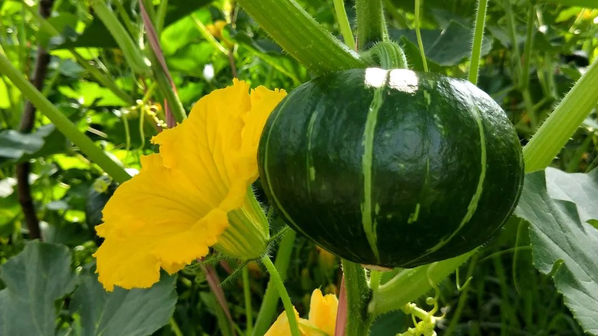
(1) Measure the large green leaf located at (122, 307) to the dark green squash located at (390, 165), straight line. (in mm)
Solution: Around 306 millimeters, point to point.
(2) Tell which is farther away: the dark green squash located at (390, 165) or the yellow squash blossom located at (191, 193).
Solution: The yellow squash blossom is further away.
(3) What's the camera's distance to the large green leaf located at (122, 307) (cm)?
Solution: It's about 64 centimeters away.
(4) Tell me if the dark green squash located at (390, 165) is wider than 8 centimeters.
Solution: Yes
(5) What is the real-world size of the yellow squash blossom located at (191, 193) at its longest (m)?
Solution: Somewhere around 0.15 meters.
